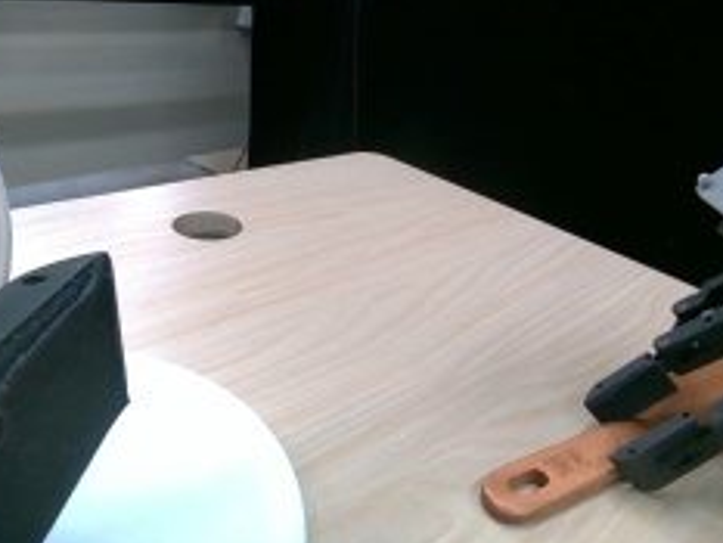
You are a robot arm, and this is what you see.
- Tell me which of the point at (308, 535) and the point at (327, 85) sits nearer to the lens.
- the point at (308, 535)
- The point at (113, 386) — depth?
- 94 mm
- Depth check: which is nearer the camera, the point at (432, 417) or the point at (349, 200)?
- the point at (432, 417)
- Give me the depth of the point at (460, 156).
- 1463 mm
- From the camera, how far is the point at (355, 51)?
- 1420 mm
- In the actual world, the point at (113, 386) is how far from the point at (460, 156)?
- 1418 mm
